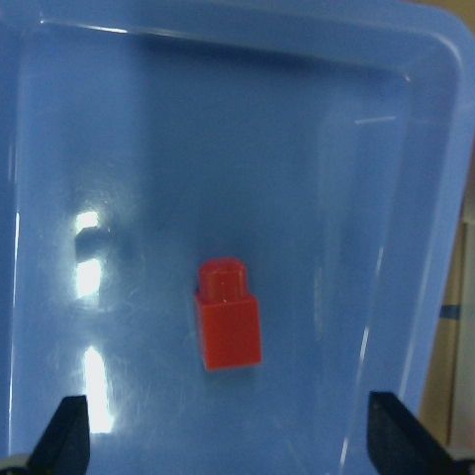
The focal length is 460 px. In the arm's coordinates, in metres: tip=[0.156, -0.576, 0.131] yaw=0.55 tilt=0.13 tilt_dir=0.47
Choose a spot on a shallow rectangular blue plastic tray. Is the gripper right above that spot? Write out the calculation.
Shallow rectangular blue plastic tray: pixel (118, 147)
Spot straight below the gripper: (183, 305)
Gap right in the picture ≈ -0.037 m
Gap up in the picture ≈ 0.099 m
Picture right, in the arm's axes = (cos(yaw), sin(yaw)) = (cos(0.55), sin(0.55)) = (0.853, 0.523)
Picture up, in the arm's axes = (-sin(yaw), cos(yaw)) = (-0.523, 0.853)
Move = gap right * picture right + gap up * picture up = -0.037 * (0.853, 0.523) + 0.099 * (-0.523, 0.853) = (-0.083, 0.065) m
New position = tip + move = (0.156, -0.576) + (-0.083, 0.065) = (0.073, -0.511) m
Length of the move = sqrt((-0.083)^2 + 0.065^2) = 0.105 m
Lined up (within 0.02 m)? 0.105 >= 0.02, so no
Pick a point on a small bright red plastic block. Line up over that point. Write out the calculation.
Small bright red plastic block: pixel (229, 328)
Spot straight below the gripper: (183, 305)
Gap right in the picture ≈ 0.021 m
Gap up in the picture ≈ -0.004 m
Picture right, in the arm's axes = (cos(yaw), sin(yaw)) = (cos(0.55), sin(0.55)) = (0.853, 0.523)
Picture up, in the arm's axes = (-sin(yaw), cos(yaw)) = (-0.523, 0.853)
Move = gap right * picture right + gap up * picture up = 0.021 * (0.853, 0.523) + (-0.004) * (-0.523, 0.853) = (0.020, 0.008) m
New position = tip + move = (0.156, -0.576) + (0.020, 0.008) = (0.176, -0.568) m
Length of the move = sqrt(0.020^2 + 0.008^2) = 0.022 m
Lined up before the move (within 0.02 m)? 0.022 >= 0.02, so no
